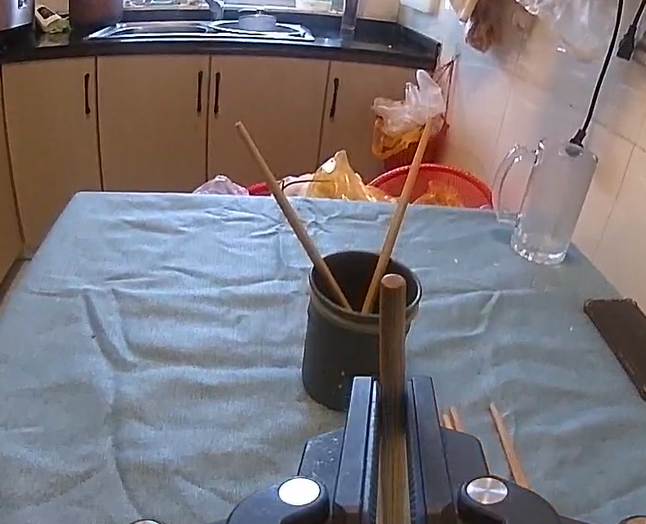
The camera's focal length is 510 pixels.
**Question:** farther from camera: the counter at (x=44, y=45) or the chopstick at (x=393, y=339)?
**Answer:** counter

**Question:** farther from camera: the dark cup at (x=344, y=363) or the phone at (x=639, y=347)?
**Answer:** phone

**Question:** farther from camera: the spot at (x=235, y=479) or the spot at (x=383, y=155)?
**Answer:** spot at (x=383, y=155)

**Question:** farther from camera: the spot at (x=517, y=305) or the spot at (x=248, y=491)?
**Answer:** spot at (x=517, y=305)

